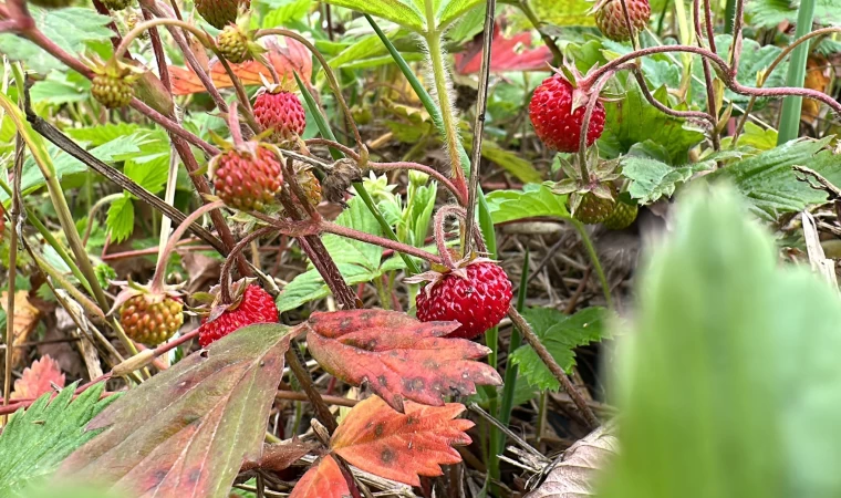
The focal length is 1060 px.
Is the camera more than 43 centimetres away from the dried stem at (553, 366)?
No.
What's the depth of the ripe strawberry at (467, 298) in this frame? Report lengths in cm. Tell me briefly.
About 15 centimetres.
Determine the distance from the dried stem at (553, 366) to the red-tinged leaf at (397, 356). Report lengths in cm. Tell me briefly.
4 centimetres
how far apart the unripe green strawberry at (247, 176) and the ripe strawberry at (467, 298)
Report lengths in cm. Answer in a sentence.
That's roughly 4 centimetres.
Measure the green leaf at (775, 178) to point (591, 324), straight line. Report lengths in cm. Answer in a sentence.
The distance is about 4 centimetres.
Which one is closer up, the red-tinged leaf at (397, 356) or point (591, 324)? Answer in a sentence.
It's the red-tinged leaf at (397, 356).
Under 30 centimetres from the camera, the unripe green strawberry at (247, 176)?
Yes.
Nearer to camera: point (568, 96), or point (809, 404)? Answer in a sentence.
Point (809, 404) is in front.
